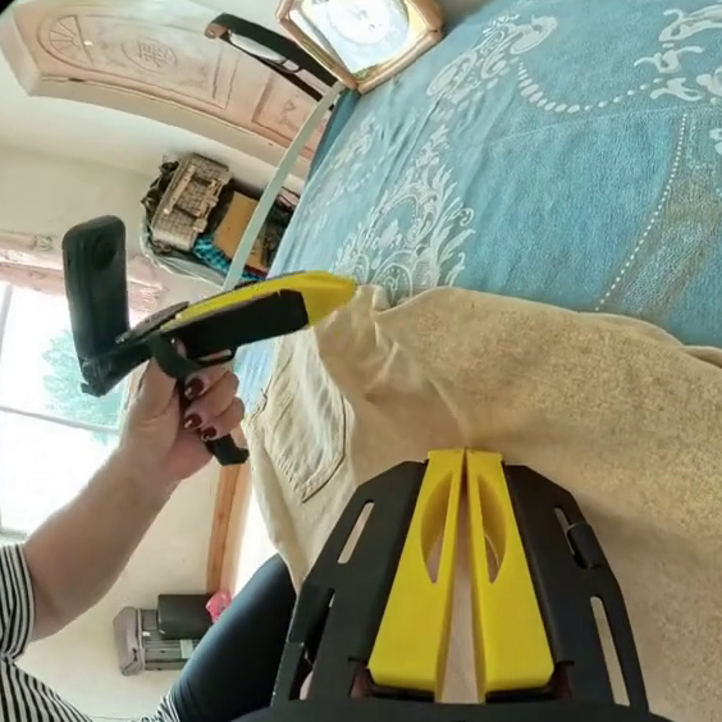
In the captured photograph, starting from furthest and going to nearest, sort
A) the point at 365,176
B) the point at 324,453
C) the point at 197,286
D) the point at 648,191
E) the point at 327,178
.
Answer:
the point at 197,286
the point at 327,178
the point at 365,176
the point at 324,453
the point at 648,191

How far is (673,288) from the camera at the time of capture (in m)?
0.115

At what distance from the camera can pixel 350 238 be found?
48.5 cm

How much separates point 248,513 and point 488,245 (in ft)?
9.440

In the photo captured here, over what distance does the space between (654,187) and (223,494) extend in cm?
352.8

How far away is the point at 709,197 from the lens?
110 millimetres

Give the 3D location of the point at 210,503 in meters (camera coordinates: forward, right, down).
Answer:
(3.060, -1.441, 1.193)

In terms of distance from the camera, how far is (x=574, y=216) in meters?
0.179

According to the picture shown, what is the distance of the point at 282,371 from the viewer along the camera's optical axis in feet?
1.441

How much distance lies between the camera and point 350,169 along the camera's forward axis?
0.643 m

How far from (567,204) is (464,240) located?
0.087m

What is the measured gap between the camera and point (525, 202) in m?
0.219

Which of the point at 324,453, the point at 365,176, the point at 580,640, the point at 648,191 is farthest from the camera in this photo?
the point at 365,176

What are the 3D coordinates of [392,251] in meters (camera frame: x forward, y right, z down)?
(0.359, 0.027, -0.109)

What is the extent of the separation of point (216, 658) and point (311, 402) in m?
0.313

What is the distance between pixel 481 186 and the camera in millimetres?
270

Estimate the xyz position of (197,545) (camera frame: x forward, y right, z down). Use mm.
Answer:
(3016, -1653, 1596)

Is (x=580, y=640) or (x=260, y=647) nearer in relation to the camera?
(x=580, y=640)

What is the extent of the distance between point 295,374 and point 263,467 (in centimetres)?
10.6

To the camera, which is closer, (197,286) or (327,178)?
(327,178)

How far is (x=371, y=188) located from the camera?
1.618 feet

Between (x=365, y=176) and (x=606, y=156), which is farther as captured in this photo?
(x=365, y=176)
